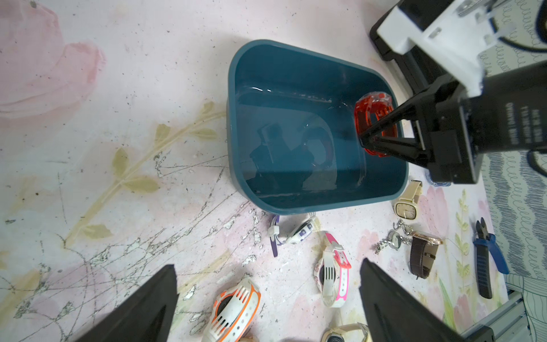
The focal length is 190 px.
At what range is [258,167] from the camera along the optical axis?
0.236 metres

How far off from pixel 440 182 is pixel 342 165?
0.136m

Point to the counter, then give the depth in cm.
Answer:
(118, 89), 19.0 cm

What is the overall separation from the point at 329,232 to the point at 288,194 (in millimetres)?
84

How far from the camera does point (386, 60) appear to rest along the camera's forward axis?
0.383 meters

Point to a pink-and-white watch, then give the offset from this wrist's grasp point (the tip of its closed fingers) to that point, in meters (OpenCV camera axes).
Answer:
(333, 272), offset (0.076, 0.069, 0.135)

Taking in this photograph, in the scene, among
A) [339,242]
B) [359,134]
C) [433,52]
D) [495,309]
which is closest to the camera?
[433,52]

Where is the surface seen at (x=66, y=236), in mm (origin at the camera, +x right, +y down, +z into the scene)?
(-168, 54, 158)

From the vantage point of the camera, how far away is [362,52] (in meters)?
0.365

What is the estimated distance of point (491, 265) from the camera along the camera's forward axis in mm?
442

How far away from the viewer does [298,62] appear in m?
0.221

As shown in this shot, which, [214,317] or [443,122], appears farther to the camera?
[214,317]

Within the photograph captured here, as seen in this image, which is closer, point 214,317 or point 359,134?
point 214,317

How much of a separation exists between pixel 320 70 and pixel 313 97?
4.9 centimetres

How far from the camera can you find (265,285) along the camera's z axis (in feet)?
0.728

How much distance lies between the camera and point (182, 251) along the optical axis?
0.192m

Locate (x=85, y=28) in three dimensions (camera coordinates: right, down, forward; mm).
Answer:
(-179, -126, 186)

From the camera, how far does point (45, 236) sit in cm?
15.3

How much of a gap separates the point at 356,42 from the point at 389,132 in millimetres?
229

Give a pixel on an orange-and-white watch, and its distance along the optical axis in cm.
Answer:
[236,304], 18.3 cm
